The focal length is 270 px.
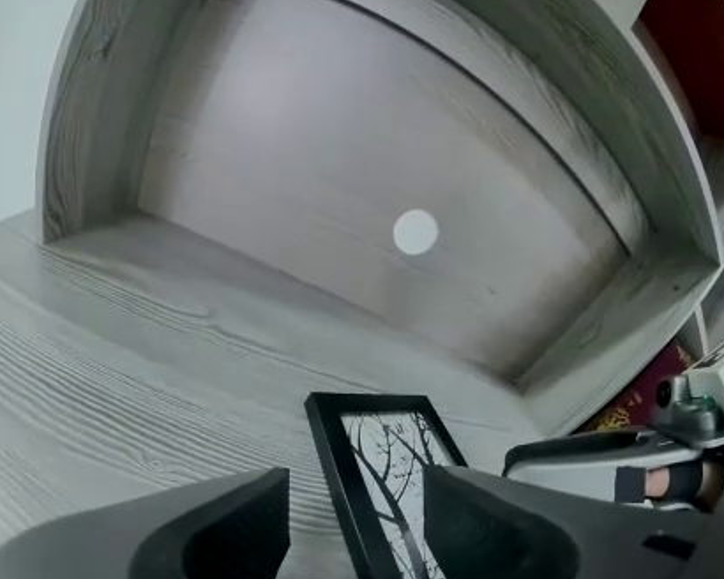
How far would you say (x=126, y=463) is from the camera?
8.0cm

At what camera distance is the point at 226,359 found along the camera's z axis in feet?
0.538

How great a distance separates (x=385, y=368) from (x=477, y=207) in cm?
20.5

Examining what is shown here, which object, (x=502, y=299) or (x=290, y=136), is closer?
(x=290, y=136)

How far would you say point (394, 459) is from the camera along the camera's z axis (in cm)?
15.0

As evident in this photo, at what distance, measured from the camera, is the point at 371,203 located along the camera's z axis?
284mm

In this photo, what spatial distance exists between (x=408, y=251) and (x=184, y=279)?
23.2 centimetres

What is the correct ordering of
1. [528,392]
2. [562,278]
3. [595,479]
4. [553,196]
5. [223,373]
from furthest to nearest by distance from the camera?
1. [528,392]
2. [562,278]
3. [553,196]
4. [223,373]
5. [595,479]

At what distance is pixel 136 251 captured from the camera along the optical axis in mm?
202

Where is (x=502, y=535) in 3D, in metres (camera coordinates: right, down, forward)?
(0.033, 0.055, 0.041)

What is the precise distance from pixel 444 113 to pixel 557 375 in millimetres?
389

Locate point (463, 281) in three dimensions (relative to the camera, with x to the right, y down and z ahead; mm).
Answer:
(128, -12, 328)

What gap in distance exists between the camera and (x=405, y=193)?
28.1 centimetres

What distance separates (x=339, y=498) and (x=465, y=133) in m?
0.329

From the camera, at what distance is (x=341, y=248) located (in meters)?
0.303

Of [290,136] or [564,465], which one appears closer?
[564,465]

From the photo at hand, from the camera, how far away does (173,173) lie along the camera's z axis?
250 millimetres

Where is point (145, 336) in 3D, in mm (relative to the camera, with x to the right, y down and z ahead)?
(-139, 25, 142)

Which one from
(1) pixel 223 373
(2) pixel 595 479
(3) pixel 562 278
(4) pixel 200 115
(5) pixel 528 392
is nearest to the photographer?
(2) pixel 595 479

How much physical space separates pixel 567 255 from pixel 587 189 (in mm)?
89

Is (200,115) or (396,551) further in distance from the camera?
(200,115)

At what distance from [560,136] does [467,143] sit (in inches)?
4.29

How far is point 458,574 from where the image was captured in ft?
0.165
